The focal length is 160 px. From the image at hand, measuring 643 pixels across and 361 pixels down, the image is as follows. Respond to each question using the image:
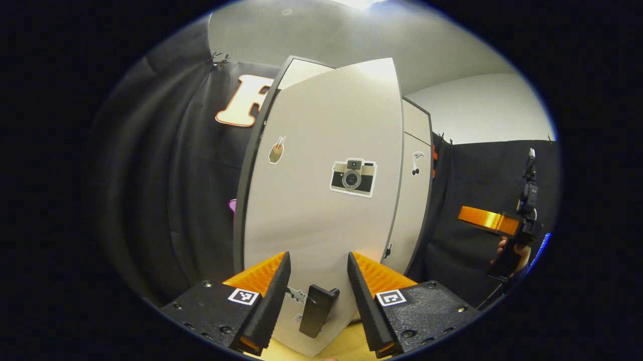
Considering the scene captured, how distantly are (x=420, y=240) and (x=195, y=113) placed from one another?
1018mm

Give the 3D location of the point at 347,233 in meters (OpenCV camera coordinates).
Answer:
(0.026, 0.058, 0.151)

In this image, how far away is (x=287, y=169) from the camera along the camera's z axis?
215 mm

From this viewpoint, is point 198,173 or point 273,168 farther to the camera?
point 198,173

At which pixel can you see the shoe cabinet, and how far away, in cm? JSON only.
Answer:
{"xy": [301, 70], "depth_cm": 29.9}

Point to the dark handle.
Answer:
[317,310]

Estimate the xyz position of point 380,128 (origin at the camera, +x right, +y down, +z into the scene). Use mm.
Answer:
(60, -63, 148)

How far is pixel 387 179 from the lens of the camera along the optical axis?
0.14m

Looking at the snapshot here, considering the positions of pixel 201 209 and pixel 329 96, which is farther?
pixel 201 209

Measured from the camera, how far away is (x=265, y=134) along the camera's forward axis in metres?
0.27

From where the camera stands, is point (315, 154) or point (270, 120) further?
point (270, 120)

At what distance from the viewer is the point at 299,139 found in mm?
213

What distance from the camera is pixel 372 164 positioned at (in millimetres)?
149

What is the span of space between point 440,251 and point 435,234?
0.16 m

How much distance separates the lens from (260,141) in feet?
0.88

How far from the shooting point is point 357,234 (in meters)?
0.14

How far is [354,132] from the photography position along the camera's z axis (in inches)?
6.51

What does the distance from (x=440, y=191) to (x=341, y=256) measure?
1187mm

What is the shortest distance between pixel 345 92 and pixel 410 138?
0.32 meters
